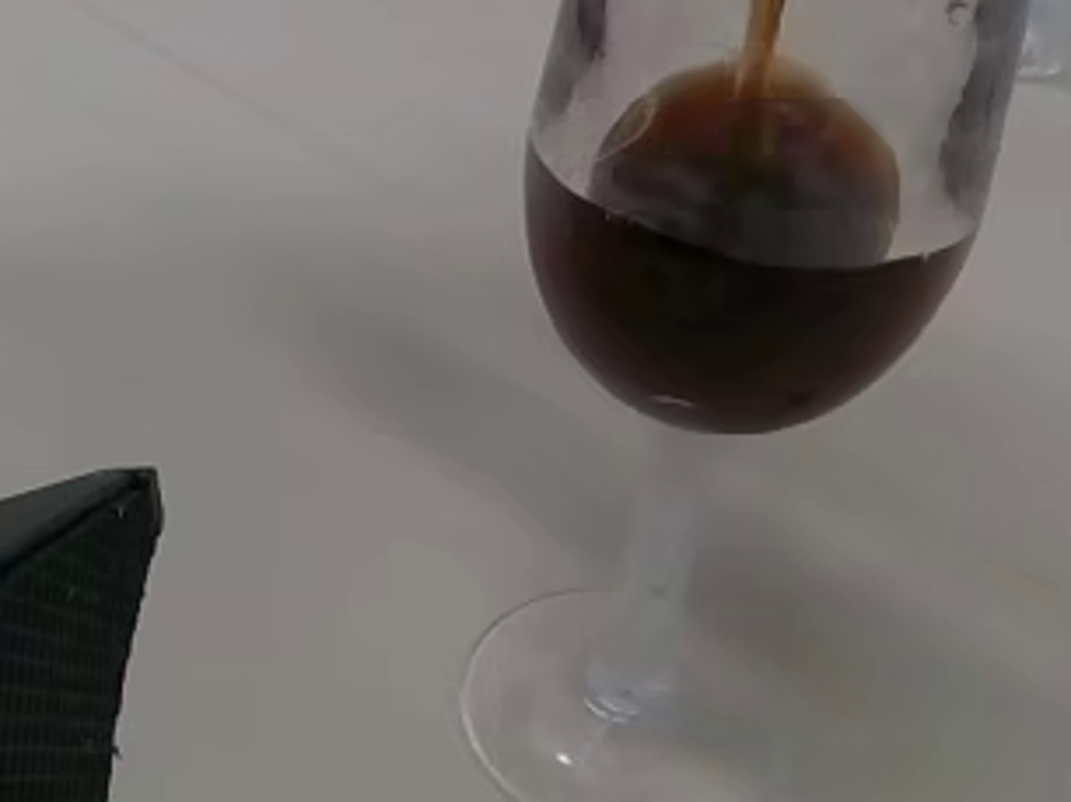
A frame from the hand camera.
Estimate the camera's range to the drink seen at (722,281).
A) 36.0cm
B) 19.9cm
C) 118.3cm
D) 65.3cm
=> B)
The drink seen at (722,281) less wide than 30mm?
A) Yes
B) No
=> B)
